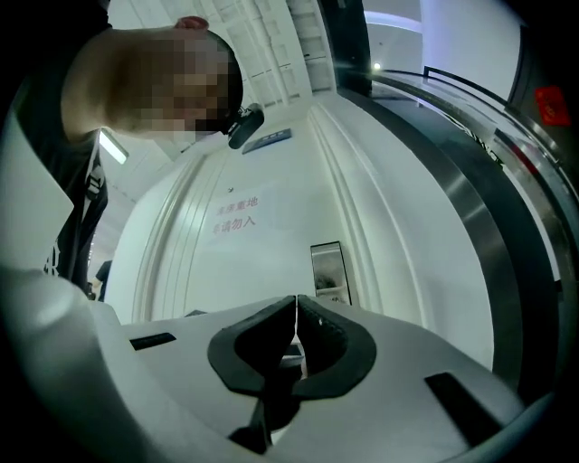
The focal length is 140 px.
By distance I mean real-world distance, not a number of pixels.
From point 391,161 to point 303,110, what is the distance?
0.71 metres

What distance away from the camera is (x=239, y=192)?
0.50m

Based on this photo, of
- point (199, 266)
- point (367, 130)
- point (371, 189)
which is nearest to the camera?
point (371, 189)

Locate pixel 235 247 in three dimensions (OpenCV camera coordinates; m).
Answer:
(-0.162, 0.052, 0.379)

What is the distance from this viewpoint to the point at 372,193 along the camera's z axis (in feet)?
0.92

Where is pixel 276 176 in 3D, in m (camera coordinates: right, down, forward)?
(-0.054, -0.191, 0.475)

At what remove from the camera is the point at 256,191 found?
469mm

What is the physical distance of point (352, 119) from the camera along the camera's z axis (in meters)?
0.50

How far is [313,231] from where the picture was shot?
33.3 cm

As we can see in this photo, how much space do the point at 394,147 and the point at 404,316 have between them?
0.48 m

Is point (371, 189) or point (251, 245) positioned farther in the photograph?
point (251, 245)

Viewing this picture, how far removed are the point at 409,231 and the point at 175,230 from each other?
0.83 m

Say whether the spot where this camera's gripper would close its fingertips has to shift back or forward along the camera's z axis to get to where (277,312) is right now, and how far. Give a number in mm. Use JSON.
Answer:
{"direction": "back", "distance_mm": 27}

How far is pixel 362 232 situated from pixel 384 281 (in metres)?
0.10

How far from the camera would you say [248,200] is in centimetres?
45.8

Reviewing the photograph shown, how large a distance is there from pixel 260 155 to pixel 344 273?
0.60 metres

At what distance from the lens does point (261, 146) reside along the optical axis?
626mm

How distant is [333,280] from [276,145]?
2.066 feet

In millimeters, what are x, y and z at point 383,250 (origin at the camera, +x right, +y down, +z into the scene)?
(171, 40, 225)

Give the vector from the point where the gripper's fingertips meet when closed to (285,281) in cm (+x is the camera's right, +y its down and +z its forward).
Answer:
(-0.6, 6.5, 18.9)

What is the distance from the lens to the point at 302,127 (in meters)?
0.63

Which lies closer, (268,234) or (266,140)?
(268,234)

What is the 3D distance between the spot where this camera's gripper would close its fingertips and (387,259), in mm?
211

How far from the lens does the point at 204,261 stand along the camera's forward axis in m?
0.39

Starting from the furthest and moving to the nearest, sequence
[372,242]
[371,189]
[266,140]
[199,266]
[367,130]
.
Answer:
[266,140], [367,130], [199,266], [371,189], [372,242]

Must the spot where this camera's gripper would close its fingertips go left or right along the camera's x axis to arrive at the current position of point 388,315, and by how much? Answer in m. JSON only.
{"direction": "right", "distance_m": 0.170}

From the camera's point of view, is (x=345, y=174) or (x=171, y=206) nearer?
(x=345, y=174)
